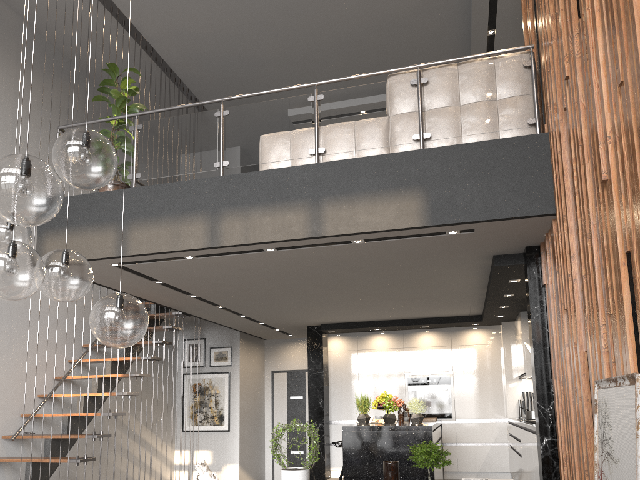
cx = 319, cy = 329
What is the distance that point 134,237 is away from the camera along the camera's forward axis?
4.64 meters

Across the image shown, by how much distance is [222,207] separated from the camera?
4462 mm

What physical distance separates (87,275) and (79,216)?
2.74 meters

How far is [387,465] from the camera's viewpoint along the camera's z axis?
12.3ft

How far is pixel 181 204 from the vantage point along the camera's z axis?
15.0 ft

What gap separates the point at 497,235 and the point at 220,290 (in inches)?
122

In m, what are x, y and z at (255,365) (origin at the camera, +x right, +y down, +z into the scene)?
(-1.16, 0.67, 9.92)

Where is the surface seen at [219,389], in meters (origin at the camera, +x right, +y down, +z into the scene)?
(-1.70, 1.02, 9.21)

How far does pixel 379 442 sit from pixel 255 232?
8.05 feet

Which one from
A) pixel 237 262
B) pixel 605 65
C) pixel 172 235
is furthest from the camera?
pixel 237 262

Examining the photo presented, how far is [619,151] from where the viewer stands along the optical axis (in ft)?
7.62

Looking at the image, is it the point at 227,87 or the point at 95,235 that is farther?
the point at 227,87

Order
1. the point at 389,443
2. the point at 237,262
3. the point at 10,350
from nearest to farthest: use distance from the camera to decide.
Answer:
the point at 237,262 < the point at 389,443 < the point at 10,350

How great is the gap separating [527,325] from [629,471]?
516 cm

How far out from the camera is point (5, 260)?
205cm

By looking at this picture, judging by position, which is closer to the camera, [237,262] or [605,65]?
[605,65]

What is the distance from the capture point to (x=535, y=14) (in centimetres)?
422

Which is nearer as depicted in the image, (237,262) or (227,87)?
(237,262)

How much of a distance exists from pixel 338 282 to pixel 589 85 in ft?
10.9

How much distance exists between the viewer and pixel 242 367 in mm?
9289

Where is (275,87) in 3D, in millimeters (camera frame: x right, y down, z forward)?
(-640, -3502, 7941)

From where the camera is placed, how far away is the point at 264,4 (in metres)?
6.30

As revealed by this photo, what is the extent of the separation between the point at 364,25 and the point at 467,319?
413 centimetres
